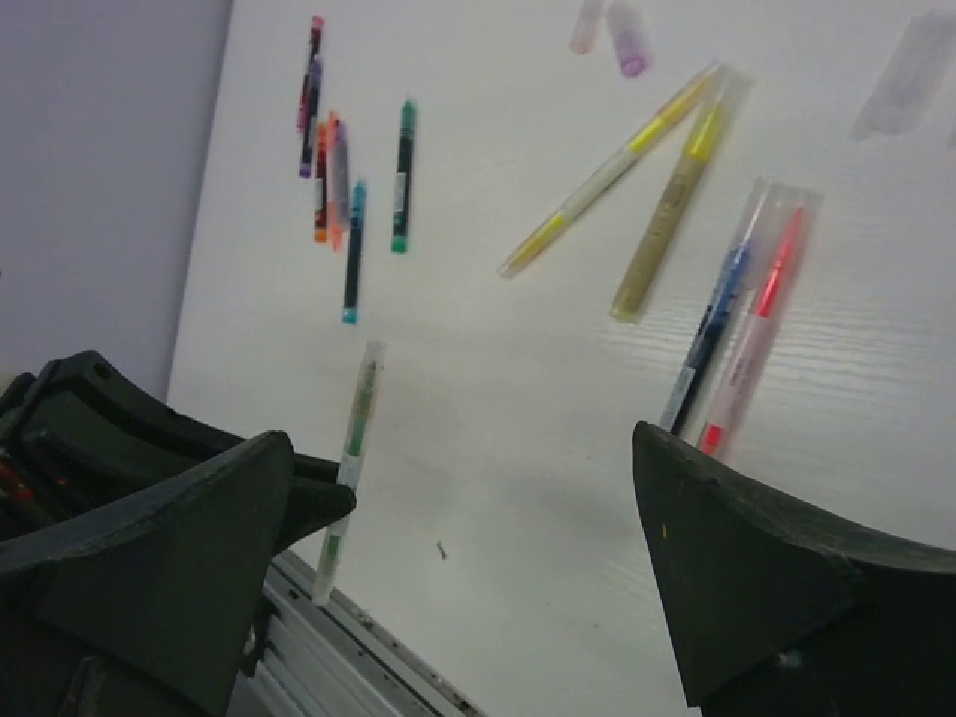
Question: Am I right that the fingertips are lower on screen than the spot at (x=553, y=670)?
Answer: no

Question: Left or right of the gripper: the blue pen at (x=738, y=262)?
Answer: right

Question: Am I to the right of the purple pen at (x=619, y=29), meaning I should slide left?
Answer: no

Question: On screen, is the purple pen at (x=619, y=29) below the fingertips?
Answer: no

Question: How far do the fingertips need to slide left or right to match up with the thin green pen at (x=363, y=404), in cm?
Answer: left 4.5 centimetres

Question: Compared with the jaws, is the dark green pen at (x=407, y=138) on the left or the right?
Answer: left

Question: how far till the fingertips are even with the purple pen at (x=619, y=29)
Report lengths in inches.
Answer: 9.9 inches

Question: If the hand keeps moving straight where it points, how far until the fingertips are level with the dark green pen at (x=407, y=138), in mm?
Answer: 323 millimetres

